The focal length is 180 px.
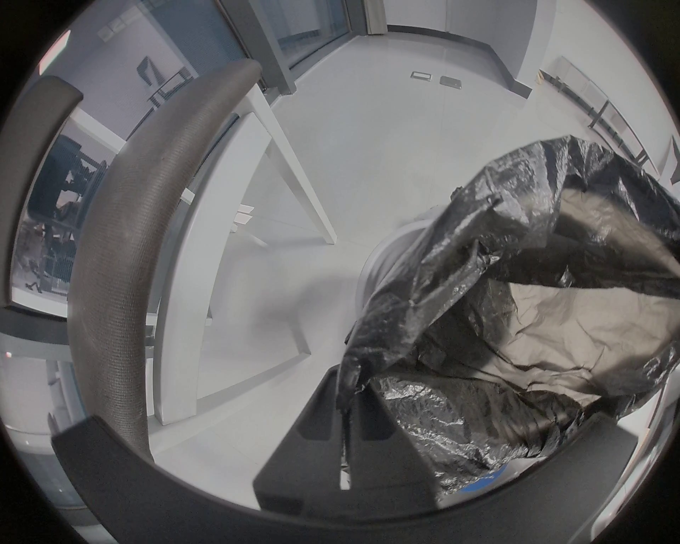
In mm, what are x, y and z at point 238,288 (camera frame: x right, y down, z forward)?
(-323, 51, 543)

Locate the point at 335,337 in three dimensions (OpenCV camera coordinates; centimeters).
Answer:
(-1.0, 16.8, 46.2)

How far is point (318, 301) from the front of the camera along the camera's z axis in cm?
49.0

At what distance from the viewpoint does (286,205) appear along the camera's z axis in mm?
579

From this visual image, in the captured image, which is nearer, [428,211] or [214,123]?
[214,123]

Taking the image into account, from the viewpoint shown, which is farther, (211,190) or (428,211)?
(428,211)

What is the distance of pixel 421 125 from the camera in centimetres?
56.7

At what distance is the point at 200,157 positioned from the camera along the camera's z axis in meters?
0.089

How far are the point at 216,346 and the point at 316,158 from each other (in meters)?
0.742

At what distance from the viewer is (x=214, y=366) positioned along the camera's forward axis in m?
0.499

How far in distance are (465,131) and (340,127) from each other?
1.689 ft

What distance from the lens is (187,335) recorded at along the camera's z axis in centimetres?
12.3

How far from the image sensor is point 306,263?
0.520 m

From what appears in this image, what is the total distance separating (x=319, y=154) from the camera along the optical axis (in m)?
0.608

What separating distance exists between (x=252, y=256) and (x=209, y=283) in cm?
45.2

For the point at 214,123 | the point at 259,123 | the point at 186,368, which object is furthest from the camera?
the point at 259,123

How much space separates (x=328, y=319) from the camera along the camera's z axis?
18.73 inches

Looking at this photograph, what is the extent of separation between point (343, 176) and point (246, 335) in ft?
1.938

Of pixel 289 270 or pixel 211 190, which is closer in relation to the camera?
pixel 211 190

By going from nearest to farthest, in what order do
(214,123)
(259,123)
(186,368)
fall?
(214,123)
(186,368)
(259,123)

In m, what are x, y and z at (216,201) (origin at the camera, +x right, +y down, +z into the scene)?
(-0.107, -0.062, 0.136)

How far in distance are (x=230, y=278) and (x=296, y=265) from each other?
0.246 meters

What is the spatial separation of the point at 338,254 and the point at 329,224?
0.103 m
